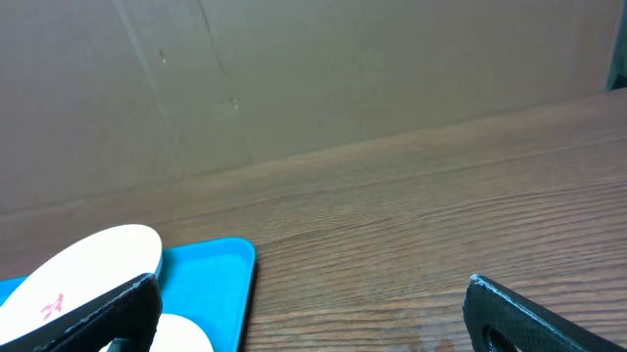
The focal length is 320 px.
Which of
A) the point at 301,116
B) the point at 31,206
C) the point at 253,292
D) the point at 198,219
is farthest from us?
the point at 31,206

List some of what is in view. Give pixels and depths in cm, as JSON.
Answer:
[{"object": "white plate", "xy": [89, 264], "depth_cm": 41.8}]

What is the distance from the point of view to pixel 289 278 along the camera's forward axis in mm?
339

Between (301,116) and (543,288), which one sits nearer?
(543,288)

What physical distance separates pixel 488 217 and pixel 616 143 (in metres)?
0.230

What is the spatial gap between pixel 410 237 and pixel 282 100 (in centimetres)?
35.2

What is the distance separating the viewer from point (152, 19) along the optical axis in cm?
53.2

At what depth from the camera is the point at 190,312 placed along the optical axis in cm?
32.6

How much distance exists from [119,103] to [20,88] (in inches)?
7.29

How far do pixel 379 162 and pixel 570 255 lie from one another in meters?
0.279

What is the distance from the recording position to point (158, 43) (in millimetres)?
549

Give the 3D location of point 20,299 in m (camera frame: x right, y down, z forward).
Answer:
(-0.340, 0.147, 0.369)

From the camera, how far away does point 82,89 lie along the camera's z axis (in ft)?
1.938

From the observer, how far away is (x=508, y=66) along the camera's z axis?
21.20 inches

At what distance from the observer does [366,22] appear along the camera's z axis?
0.518 meters

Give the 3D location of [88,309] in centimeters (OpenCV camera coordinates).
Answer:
(-4.9, 3.0, 6.9)

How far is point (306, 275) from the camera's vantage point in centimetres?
33.8

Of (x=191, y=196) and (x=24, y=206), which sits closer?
(x=191, y=196)
